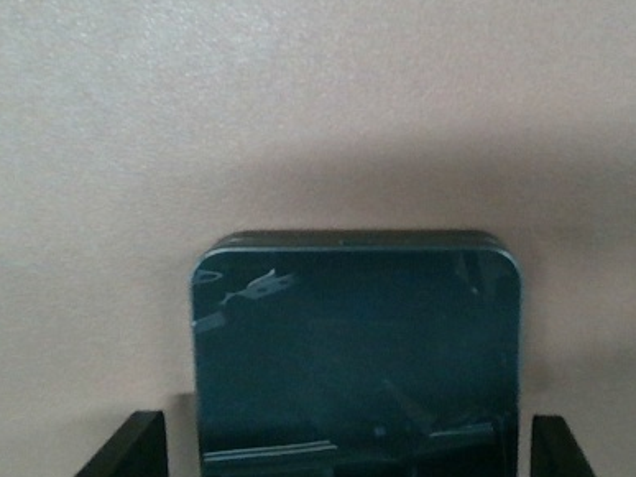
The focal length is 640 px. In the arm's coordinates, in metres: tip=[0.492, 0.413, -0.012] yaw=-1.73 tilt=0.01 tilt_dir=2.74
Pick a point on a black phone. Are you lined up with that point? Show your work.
Black phone: pixel (357, 412)
Going straight down, the gripper lands at: (355, 431)
Gap right in the image ≈ 0.003 m
Gap up in the image ≈ 0.016 m
Image right, in the arm's axes = (cos(yaw), sin(yaw)) = (cos(-1.73), sin(-1.73)) = (-0.159, -0.987)
Image up, in the arm's axes = (-sin(yaw), cos(yaw)) = (0.987, -0.159)
Move = gap right · image right + gap up · image up = 0.003 · (-0.159, -0.987) + 0.016 · (0.987, -0.159) = (0.015, -0.006) m
New position = tip + move = (0.492, 0.413) + (0.015, -0.006) = (0.507, 0.407) m
Distance to move = √(0.015² + (-0.006)²) = 0.016 m
Lined up (within 0.02 m)? 0.016 < 0.02, so yes
